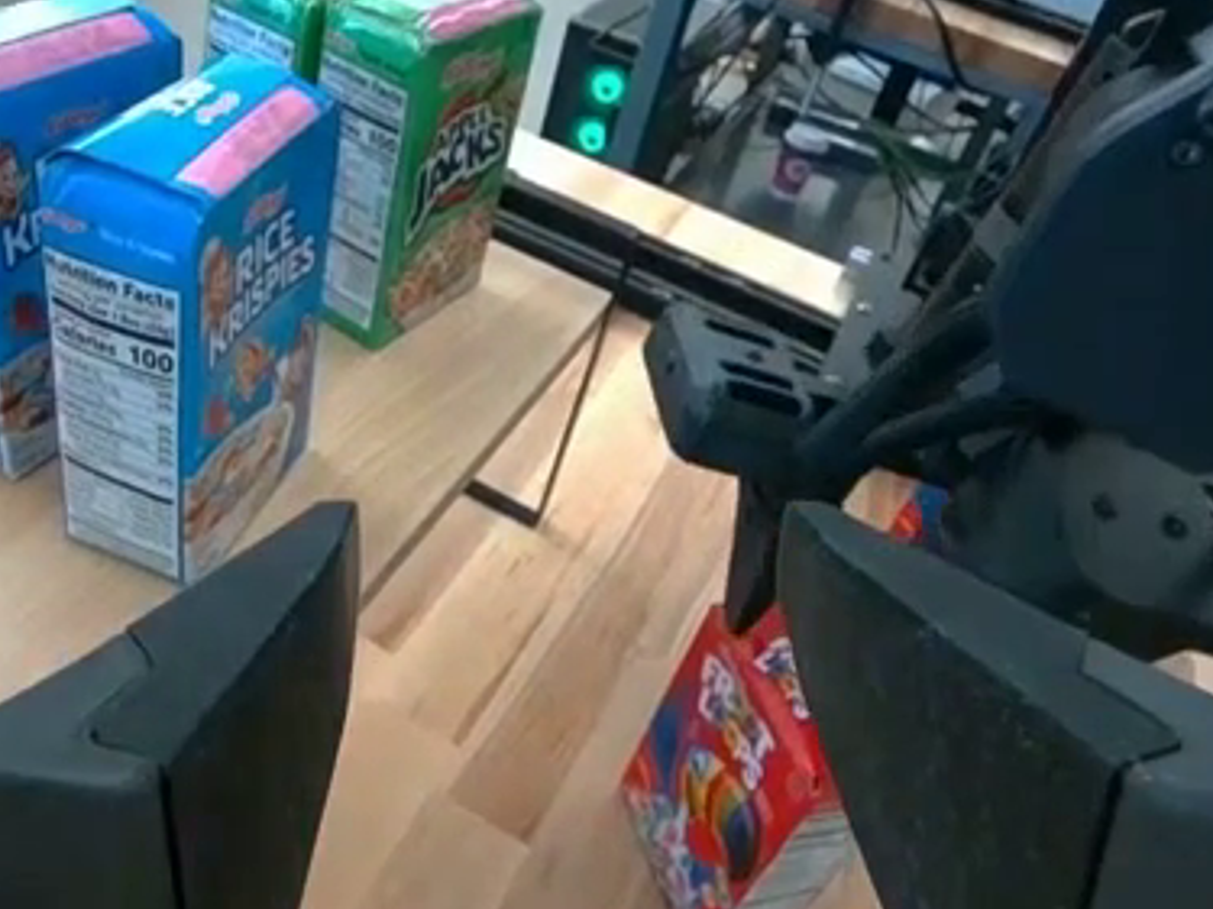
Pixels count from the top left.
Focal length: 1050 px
Input: How much does the blue box at pixel column 192, row 189 measure along its longest side?
Output: 0.13 m.
Input: From where this photo was taken, how far away is the blue box at pixel column 192, row 189?
Output: 0.23 m.
Input: If I drew a straight line from the green printed cardboard cereal box at pixel column 435, row 33 to the blue box at pixel column 192, row 189, how long would it be?
Output: 0.13 m.
Input: Camera distance of the green printed cardboard cereal box at pixel column 435, row 33?
Output: 0.33 m.
